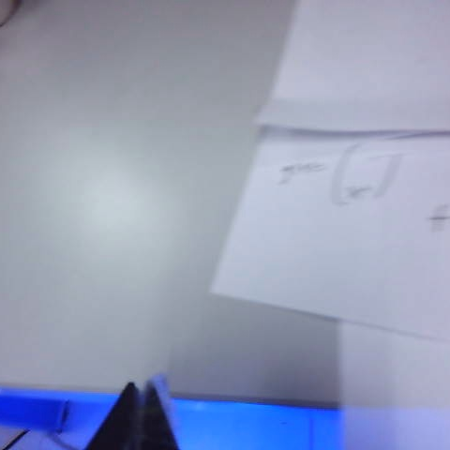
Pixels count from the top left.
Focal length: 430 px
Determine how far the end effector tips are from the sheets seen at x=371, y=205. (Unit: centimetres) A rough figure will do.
9

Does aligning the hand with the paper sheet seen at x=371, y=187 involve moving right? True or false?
true

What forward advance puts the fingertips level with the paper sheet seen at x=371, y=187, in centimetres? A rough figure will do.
6

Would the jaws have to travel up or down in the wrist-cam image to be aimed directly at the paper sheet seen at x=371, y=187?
up

